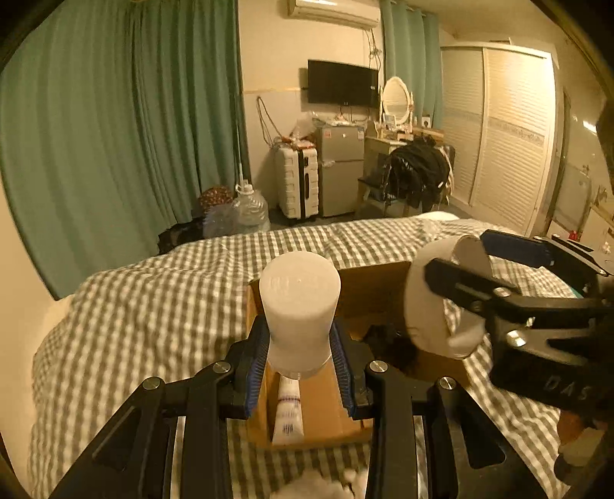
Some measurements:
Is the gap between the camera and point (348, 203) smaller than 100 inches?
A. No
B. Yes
B.
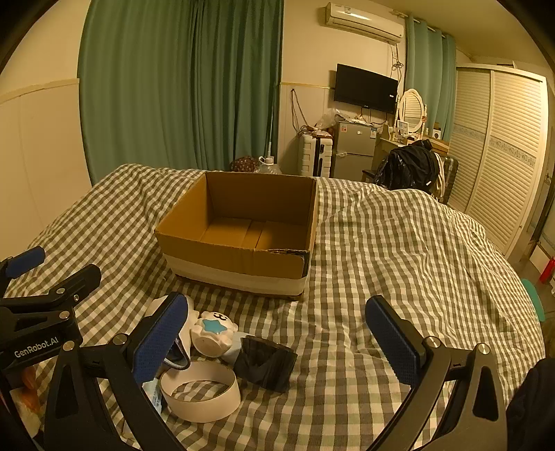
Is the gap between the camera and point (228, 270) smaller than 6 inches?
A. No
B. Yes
A.
